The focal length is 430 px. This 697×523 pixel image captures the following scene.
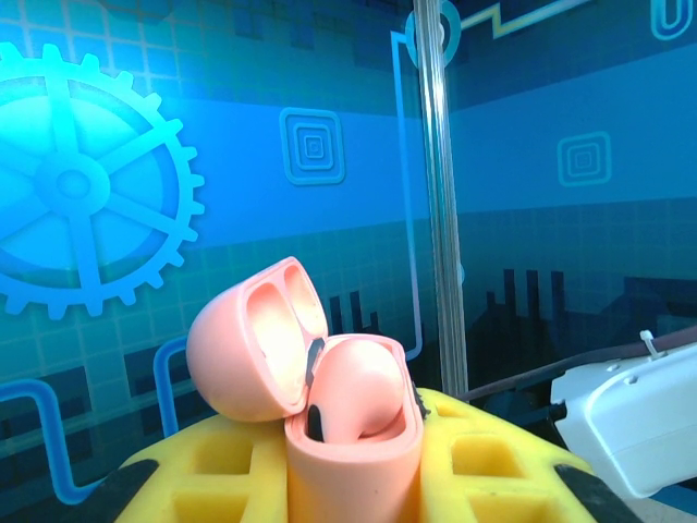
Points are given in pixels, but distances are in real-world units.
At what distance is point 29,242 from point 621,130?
0.753 m

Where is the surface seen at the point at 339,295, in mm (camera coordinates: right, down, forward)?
(-15, 57, 696)

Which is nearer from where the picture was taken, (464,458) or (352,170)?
(464,458)

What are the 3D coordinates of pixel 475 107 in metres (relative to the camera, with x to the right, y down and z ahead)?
(0.229, -0.277, 0.761)

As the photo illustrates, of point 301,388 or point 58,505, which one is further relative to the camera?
point 58,505

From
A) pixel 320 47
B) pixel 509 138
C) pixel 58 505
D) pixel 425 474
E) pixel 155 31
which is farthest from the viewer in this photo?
pixel 509 138

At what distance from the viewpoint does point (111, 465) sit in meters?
0.482

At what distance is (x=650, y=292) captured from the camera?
59.8 centimetres

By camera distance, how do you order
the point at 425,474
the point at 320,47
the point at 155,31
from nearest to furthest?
the point at 425,474 < the point at 155,31 < the point at 320,47

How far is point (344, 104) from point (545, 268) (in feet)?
1.418

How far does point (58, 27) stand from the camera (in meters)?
0.447

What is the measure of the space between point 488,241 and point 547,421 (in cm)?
59.5

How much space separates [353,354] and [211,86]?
573 mm

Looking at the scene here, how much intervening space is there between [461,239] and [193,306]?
1.691 ft

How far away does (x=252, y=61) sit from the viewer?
1.938 feet

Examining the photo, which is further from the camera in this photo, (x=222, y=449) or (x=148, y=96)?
(x=148, y=96)

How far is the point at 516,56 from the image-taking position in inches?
27.17

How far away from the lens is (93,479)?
1.545 ft

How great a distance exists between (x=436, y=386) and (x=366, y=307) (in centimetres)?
24.5

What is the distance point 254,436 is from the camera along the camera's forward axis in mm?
69

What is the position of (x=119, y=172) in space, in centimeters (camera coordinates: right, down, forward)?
(-26.6, -10.2, 48.8)

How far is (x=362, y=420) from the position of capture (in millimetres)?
65

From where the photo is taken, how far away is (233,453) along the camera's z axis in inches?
2.77
